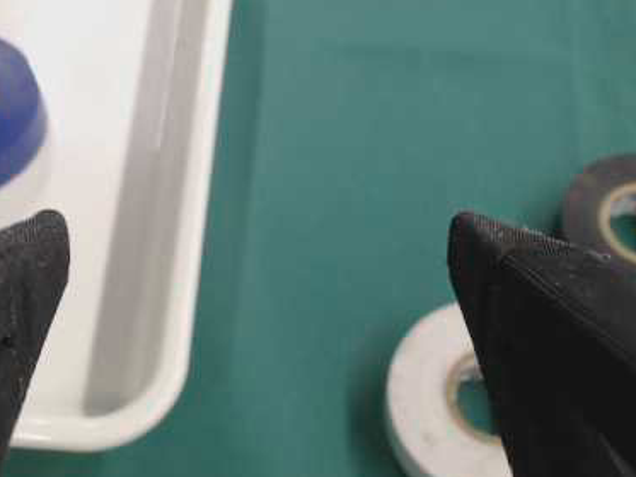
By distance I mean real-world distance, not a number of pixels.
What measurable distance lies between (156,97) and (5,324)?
34.9cm

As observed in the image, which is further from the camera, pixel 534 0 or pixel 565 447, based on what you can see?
pixel 534 0

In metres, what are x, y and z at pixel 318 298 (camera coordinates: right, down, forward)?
(0.000, 0.024, 0.431)

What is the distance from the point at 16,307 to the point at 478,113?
0.363m

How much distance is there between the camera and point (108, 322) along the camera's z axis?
1.377ft

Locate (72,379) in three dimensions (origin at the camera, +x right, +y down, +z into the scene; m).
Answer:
(-0.093, 0.053, 0.407)

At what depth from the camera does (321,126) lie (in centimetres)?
47.2

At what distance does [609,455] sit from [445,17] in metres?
0.396

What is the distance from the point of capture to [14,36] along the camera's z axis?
0.490 meters

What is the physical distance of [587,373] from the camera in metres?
0.117

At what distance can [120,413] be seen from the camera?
357 mm

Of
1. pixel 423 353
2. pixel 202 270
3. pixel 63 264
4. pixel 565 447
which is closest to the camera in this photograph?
pixel 565 447

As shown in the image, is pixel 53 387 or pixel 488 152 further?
pixel 488 152

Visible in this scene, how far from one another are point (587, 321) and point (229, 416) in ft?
0.985

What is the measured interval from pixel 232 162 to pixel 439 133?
90 mm

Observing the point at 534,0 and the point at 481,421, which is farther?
the point at 534,0

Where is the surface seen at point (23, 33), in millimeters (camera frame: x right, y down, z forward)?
(-136, -95, 491)

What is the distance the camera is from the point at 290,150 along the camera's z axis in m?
0.466

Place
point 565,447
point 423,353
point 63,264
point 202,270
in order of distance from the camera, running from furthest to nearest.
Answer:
point 202,270 → point 423,353 → point 63,264 → point 565,447

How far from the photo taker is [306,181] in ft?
1.502

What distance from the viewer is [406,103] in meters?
0.481

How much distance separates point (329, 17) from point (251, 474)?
0.220 meters

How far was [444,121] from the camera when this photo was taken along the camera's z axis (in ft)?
1.565
